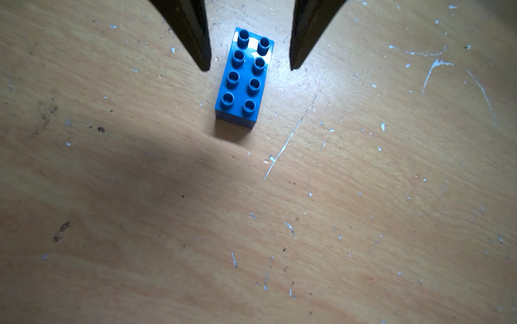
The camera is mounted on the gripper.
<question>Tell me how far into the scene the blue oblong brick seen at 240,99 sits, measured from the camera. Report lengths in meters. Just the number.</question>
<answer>0.131</answer>
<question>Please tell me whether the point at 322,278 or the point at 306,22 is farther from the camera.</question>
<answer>point at 322,278</answer>
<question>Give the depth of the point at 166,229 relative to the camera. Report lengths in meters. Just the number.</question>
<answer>0.132</answer>
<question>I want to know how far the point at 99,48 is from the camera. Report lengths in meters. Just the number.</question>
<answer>0.137</answer>
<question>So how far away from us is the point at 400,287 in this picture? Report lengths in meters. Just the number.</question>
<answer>0.157</answer>
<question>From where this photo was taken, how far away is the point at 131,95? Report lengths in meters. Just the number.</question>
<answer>0.137</answer>
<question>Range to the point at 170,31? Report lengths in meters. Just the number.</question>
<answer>0.147</answer>
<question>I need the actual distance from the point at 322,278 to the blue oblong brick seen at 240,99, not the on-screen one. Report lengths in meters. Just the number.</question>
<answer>0.145</answer>
